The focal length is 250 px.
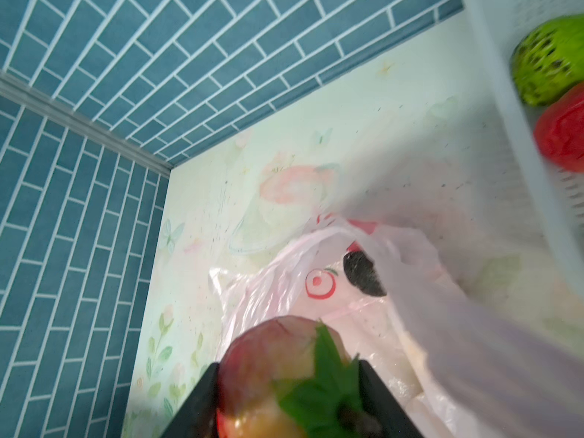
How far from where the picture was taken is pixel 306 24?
0.45 metres

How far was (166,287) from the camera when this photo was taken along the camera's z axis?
62.6 centimetres

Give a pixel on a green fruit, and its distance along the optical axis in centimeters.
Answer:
(560, 61), 25.3 centimeters

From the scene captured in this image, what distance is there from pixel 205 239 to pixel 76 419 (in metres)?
0.47

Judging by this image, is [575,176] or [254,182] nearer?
[575,176]

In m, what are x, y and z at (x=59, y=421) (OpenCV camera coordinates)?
(-0.503, 0.406, 0.506)

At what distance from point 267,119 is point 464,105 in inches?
15.28

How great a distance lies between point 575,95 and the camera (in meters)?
0.24

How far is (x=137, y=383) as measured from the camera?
0.57 m

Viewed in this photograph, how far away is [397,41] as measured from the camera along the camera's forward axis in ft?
1.56

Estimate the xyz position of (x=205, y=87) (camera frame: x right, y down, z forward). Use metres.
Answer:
(-0.195, -0.275, 0.568)

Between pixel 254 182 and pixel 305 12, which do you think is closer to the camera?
pixel 305 12

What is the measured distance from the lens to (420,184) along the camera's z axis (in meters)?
0.36

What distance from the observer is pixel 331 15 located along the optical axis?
0.44 m

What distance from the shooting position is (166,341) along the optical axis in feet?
1.84

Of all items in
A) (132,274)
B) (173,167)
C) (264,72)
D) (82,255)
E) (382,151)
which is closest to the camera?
(382,151)

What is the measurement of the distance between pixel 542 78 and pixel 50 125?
900 mm

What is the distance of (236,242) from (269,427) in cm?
48.2
